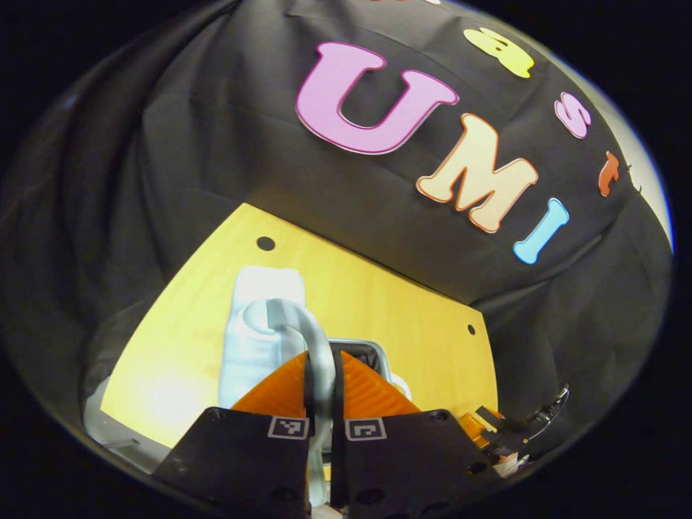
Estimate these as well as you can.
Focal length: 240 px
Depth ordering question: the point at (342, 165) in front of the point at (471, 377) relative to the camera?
yep
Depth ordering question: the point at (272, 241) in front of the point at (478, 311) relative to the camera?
yep
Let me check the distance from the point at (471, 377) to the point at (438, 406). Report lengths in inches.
approx. 9.0 inches
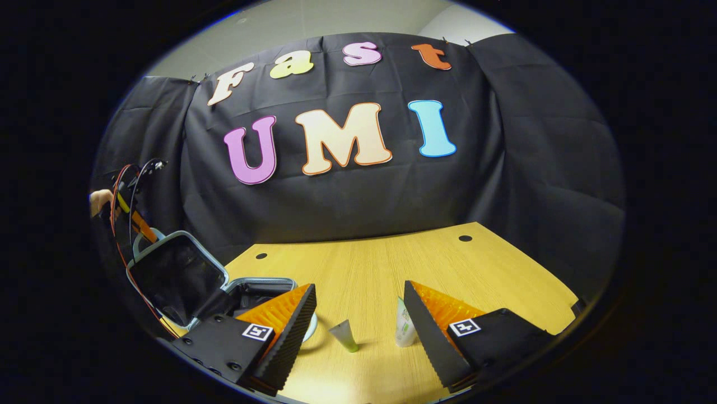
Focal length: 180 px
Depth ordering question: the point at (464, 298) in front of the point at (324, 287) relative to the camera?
yep
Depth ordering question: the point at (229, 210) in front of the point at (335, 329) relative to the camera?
nope
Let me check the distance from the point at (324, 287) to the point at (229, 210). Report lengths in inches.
approx. 25.2 inches
